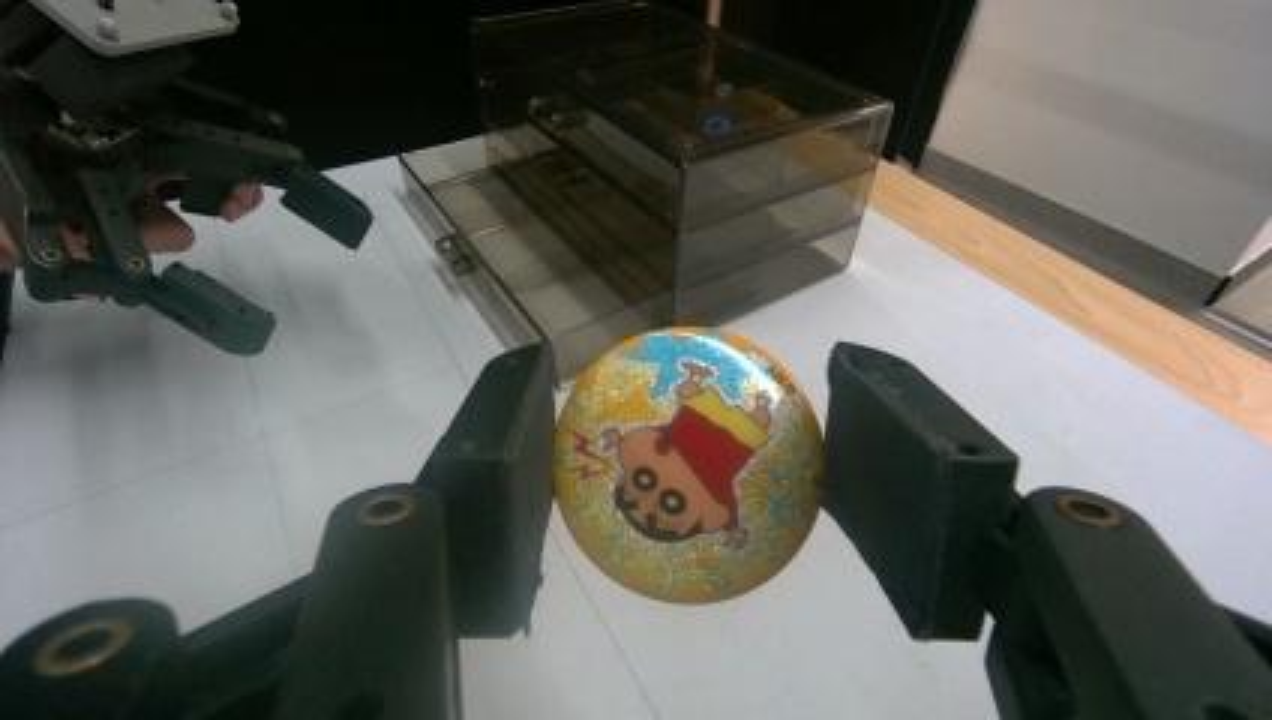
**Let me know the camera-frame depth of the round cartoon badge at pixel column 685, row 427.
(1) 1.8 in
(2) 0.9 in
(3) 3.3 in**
(3)

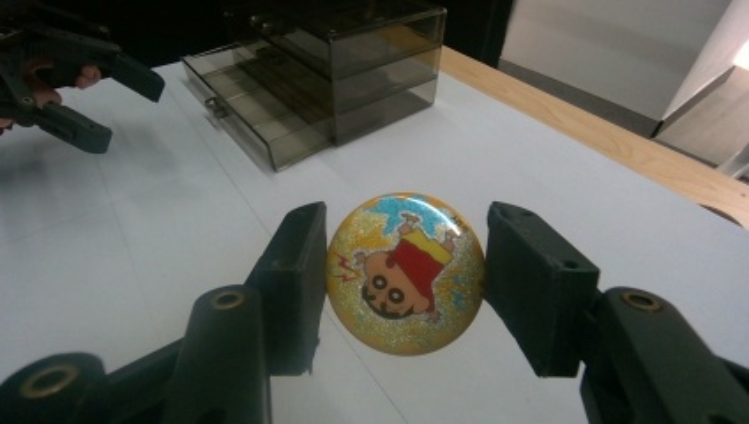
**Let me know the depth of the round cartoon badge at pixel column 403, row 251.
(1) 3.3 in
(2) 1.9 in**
(1)

